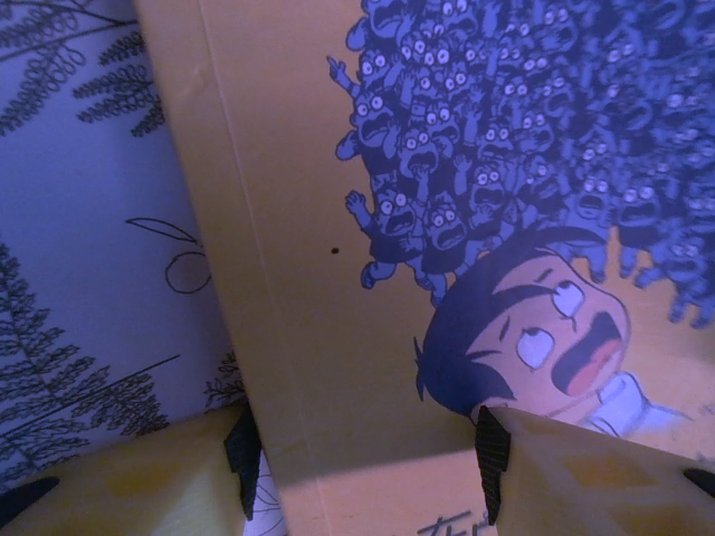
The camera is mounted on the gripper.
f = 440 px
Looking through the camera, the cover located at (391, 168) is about 3 inches away.
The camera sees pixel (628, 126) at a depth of 4 inches.
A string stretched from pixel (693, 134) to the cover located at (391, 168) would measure 3 inches.
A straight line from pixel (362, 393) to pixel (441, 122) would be 2 inches long.
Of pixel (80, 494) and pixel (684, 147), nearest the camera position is pixel (80, 494).
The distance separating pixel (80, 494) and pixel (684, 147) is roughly 5 inches.
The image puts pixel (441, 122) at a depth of 3 inches.
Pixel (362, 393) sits 4 inches from the camera.
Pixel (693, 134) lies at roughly 4 inches from the camera.
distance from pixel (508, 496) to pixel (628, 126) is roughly 3 inches
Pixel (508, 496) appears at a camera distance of 3 inches.
